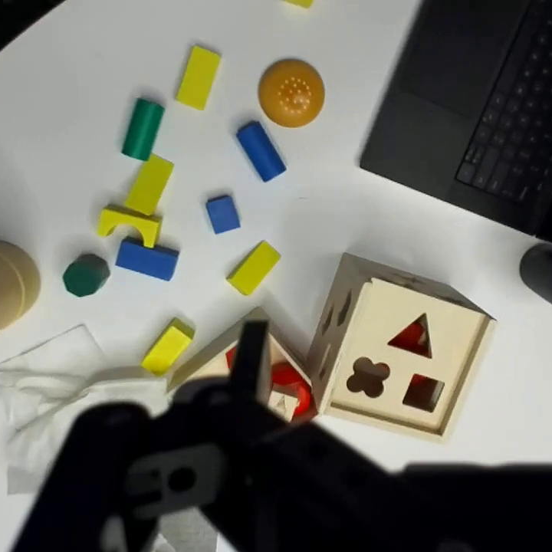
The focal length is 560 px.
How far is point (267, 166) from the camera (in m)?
0.609
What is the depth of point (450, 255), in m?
0.678
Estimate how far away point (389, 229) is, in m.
0.663
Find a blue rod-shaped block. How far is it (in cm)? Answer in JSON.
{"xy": [257, 144], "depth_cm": 60.0}
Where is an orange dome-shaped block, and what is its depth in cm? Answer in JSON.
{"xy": [290, 87], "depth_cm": 60.1}
